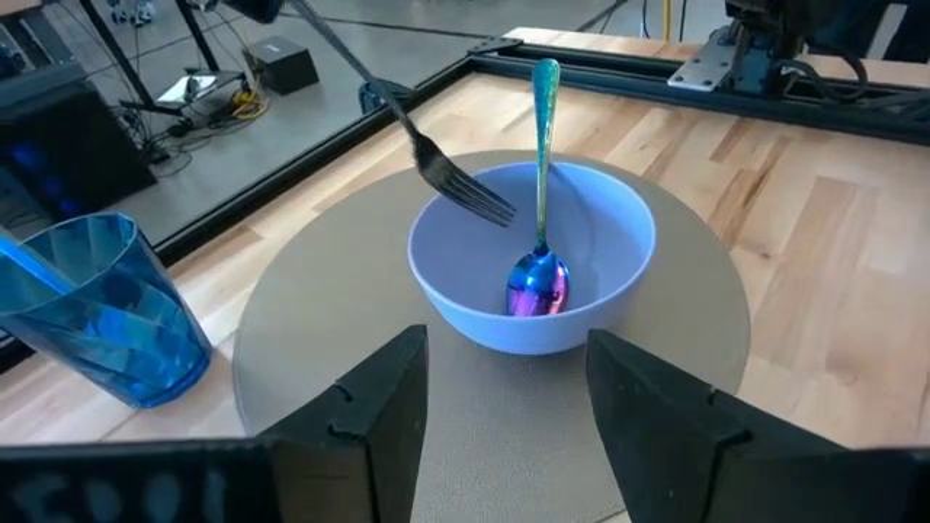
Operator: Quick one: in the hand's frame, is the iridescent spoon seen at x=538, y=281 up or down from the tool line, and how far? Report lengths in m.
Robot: down 0.057
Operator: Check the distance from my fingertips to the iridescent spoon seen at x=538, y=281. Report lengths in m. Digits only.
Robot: 0.195
